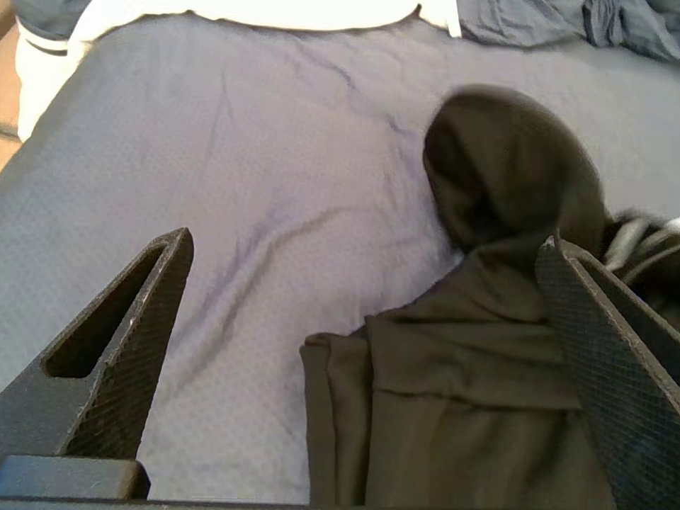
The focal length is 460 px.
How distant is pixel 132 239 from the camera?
381 millimetres

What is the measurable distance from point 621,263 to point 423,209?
0.594 feet

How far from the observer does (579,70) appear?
659 mm

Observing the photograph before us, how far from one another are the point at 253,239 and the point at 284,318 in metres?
0.080

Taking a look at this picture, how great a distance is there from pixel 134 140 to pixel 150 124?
27mm

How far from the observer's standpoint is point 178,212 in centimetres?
40.4

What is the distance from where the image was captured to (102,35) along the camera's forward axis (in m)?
0.539

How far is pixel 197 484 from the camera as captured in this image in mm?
301

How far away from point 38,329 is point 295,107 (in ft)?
1.085

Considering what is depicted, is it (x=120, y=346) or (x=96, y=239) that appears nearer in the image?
(x=120, y=346)

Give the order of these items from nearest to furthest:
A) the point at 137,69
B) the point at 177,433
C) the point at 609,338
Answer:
the point at 609,338 < the point at 177,433 < the point at 137,69

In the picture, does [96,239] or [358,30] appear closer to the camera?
[96,239]

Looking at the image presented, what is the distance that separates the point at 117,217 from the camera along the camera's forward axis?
0.388 meters

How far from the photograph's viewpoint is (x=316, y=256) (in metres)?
0.409

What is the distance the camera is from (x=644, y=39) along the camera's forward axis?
0.693 m

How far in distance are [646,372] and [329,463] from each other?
0.260 m

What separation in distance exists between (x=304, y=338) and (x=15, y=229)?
9.86 inches

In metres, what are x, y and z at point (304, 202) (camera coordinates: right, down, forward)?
(-0.035, -0.049, 0.438)

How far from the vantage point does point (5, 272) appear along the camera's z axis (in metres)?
0.345

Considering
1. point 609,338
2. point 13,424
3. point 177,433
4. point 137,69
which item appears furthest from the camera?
point 137,69

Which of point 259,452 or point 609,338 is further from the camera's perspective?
point 259,452

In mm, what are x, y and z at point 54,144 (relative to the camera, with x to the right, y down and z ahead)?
(-264, -102, 417)

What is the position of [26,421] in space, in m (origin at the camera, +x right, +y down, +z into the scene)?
(-0.046, 0.024, 0.065)
